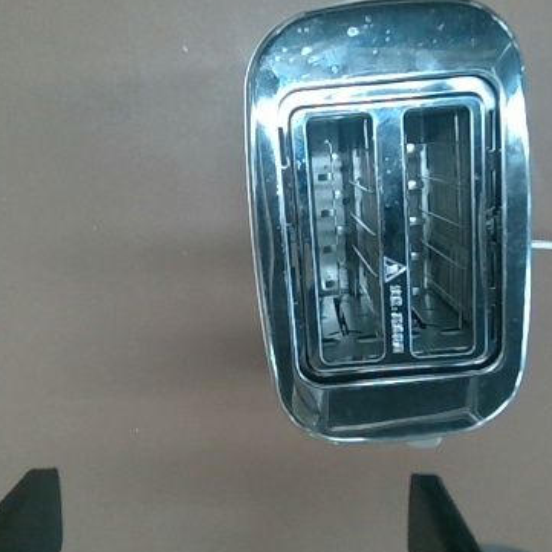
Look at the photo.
Q1. Does the direction the gripper faces take it within 40 millimetres of the toaster at (392, 277)?
A) Yes
B) No
A1. B

Q2. Teleop check — nudging the hand 100 millimetres forward, would it still be short of the toaster at (392, 277)?
A) No
B) Yes
A2. B

